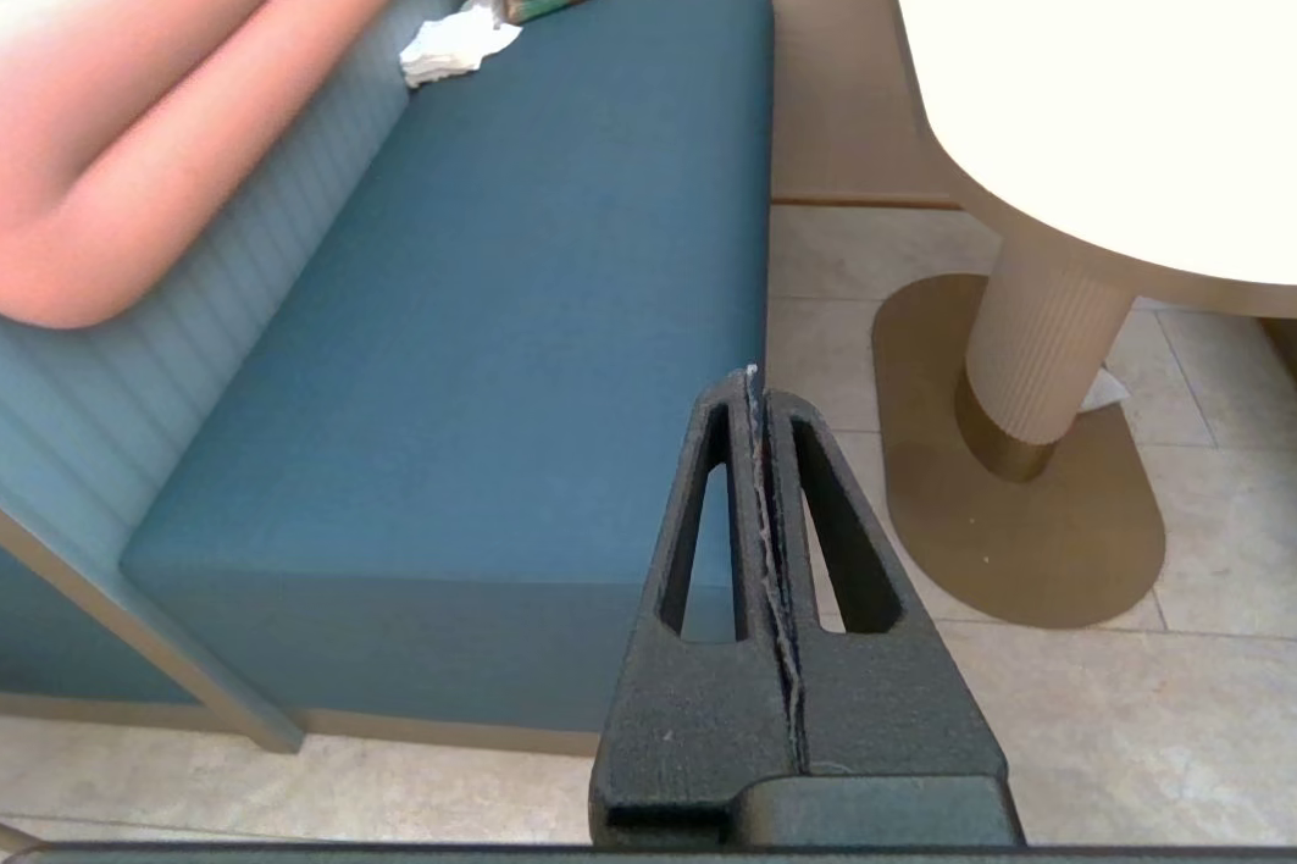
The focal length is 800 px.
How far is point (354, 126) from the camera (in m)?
1.005
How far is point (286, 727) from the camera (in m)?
0.940
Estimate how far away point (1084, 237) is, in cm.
38.7
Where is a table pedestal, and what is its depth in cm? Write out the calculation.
Pixel: (1020, 493)
Edge pixels: (992, 277), (1041, 625)
Span in pixels = √((1041 − 992)² + (625 − 277)²) = 351 px
Real span ≈ 47.8 cm
Distance = focal length × real span ÷ span in pixels = 800 × 47.8 ÷ 351 = 108.9 cm
